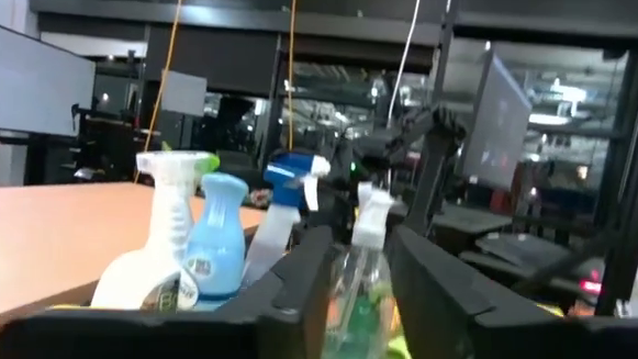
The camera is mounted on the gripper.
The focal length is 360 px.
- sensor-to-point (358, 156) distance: 0.53 metres
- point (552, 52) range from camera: 3.23 metres
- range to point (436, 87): 3.21 metres
